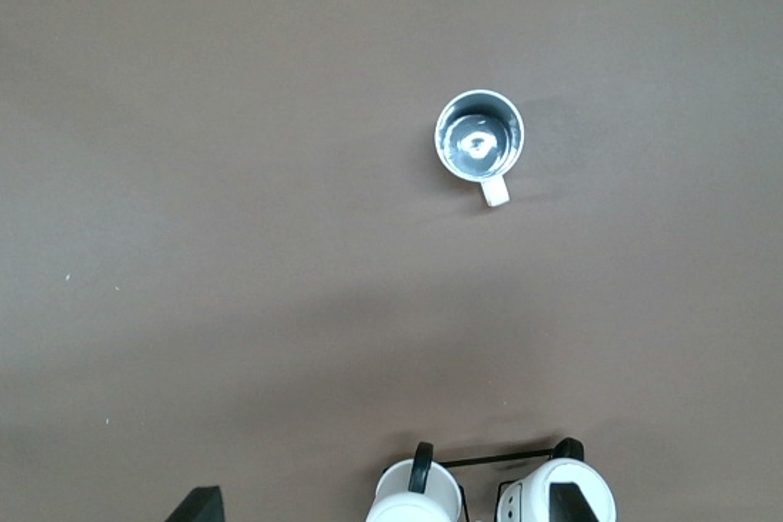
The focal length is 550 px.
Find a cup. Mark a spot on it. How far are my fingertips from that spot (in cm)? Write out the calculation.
Where the fingertips would meet: pixel (387, 494), depth ≈ 16.4 cm
Cup: pixel (479, 127), depth ≈ 55.8 cm
Forward = object depth - fingertip depth = 55.8 - 16.4 = 39.4 cm
Right of the fingertips ≈ 6.7 cm
Down from the fingertips ≈ -22.9 cm
Straight-line distance = √(forward² + right² + down²) = √(39.4² + 6.7² + (-22.9)²) = 46.1 cm
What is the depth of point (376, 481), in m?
0.680
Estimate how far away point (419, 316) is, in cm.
64.2
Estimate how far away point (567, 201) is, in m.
0.608
